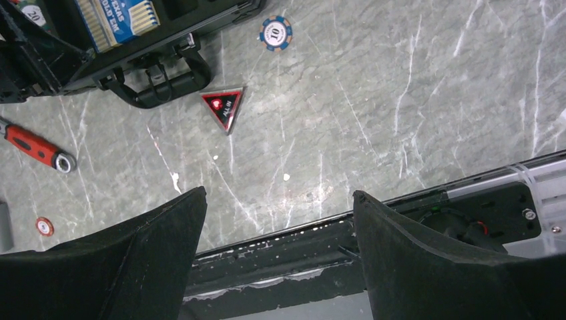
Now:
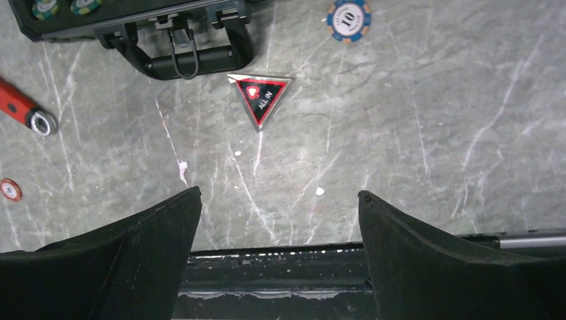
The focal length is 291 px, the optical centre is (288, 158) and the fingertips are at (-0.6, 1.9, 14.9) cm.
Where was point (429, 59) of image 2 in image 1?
[343, 50]
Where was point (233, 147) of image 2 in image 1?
[211, 153]
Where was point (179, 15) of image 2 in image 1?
[150, 54]
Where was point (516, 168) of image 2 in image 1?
[438, 123]
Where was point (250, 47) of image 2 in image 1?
[208, 69]
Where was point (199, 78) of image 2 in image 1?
[176, 101]
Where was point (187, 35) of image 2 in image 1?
[159, 68]
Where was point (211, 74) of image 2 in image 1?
[184, 96]
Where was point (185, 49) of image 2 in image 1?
[159, 80]
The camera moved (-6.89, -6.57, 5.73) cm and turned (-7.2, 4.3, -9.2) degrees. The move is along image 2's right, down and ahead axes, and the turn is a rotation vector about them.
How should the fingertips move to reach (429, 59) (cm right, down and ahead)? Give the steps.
Same point in image 1: (343, 50)
Lens distortion: small
With the camera's turn undone = (343, 50) rotated by (7.2, -4.3, 9.2) degrees = (343, 17)
Disparity in x = 343 - 429 = -86 px
Pixels from centre = 343 - 288 = 55 px
Depth = (focal length · move right - pixels from centre · move ahead) / disparity = (291 · (-6.89) - 55 · 5.73) / (-86) = (-2004.99 - 315.15) / (-86) = -2320.14 / (-86) = 27.0 cm
Right of the camera ≈ 13.3 cm
Down from the camera ≈ -9.4 cm
From the fingertips = (right, down, depth) - fingertips = (13.3, -9.4, 27.0) - (-0.6, 1.9, 14.9) = (13.9, -11.3, 12.1) cm
Between the fingers? no
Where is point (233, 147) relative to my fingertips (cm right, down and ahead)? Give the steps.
Same point in image 1: (211, 153)
Lens distortion: small
With the camera's turn undone = (211, 153) rotated by (7.2, -4.3, 9.2) degrees = (191, 101)
Disparity in y = 101 - 147 = -46 px
Pixels from centre = 101 - 158 = -57 px
Depth = (focal length · move down - pixels from centre · move ahead) / disparity = (291 · (-6.57) - (-57) · 5.73) / (-46) = (-1911.87 - (-326.61)) / (-46) = -1585.26 / (-46) = 34.5 cm
Right of the camera = (x - centre x) · depth / focal length = (233 - 288) · 34.5 / 291 = -6.5 cm
Down from the camera = (y - centre y) · depth / focal length = (147 - 158) · 34.5 / 291 = -1.3 cm
From the fingertips = (right, down, depth) - fingertips = (-6.5, -1.3, 34.5) - (-0.6, 1.9, 14.9) = (-5.9, -3.2, 19.6) cm
Between the fingers? no
